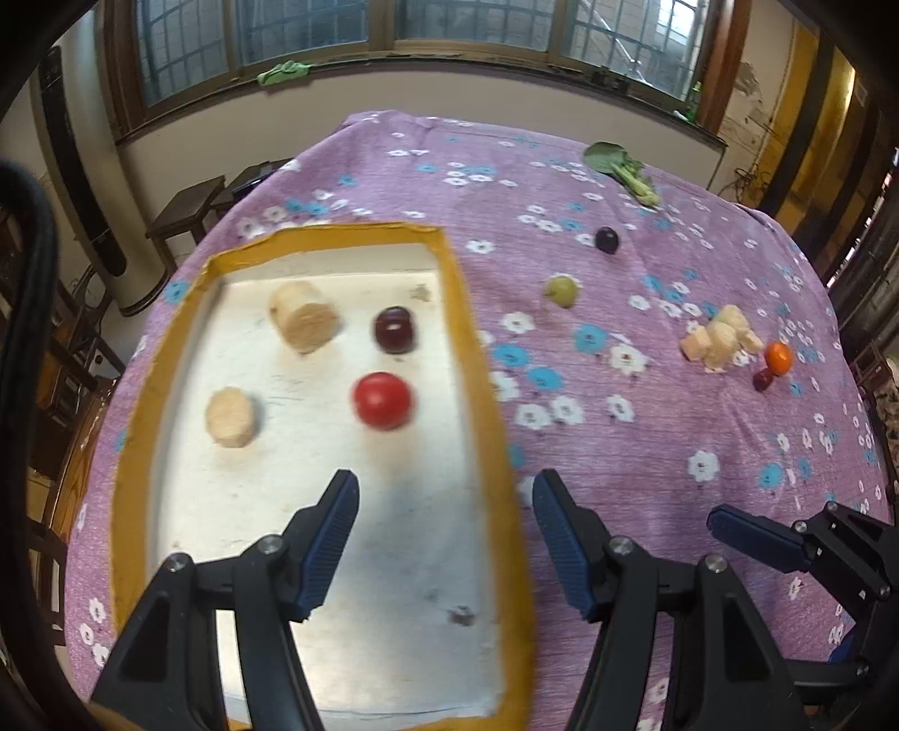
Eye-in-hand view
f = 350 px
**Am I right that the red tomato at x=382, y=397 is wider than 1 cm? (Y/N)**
Y.

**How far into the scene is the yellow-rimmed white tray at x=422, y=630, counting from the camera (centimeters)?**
13.1 cm.

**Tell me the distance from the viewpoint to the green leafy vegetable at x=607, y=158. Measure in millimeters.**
434 mm.

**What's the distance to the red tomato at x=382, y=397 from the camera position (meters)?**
0.171 m.

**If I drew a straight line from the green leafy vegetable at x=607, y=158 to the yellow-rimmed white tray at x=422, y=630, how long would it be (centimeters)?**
64.3 cm.

